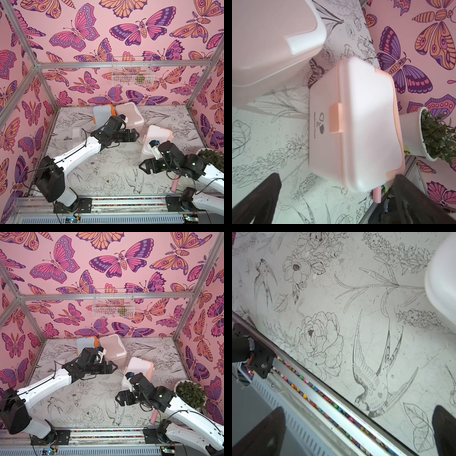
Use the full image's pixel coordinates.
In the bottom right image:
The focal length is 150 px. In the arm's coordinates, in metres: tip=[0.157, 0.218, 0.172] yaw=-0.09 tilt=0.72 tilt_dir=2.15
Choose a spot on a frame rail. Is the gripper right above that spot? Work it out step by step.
Frame rail: at (322, 398)
Spot straight below the gripper: (409, 371)
Gap right in the picture ≈ -0.173 m
Gap up in the picture ≈ -0.066 m
Picture right, in the arm's axes = (cos(yaw), sin(yaw)) = (cos(-0.09), sin(-0.09)) = (0.996, -0.090)
Picture up, in the arm's axes = (-sin(yaw), cos(yaw)) = (0.090, 0.996)
Move = gap right × picture right + gap up × picture up = -0.173 × (0.996, -0.090) + (-0.066) × (0.090, 0.996) = (-0.178, -0.050) m
New position = tip + move = (0.157, 0.218) + (-0.178, -0.050) = (-0.021, 0.168) m
Distance to move = √((-0.178)² + (-0.050)²) = 0.185 m
Lined up (within 0.02 m)? 0.185 ≥ 0.02, so no
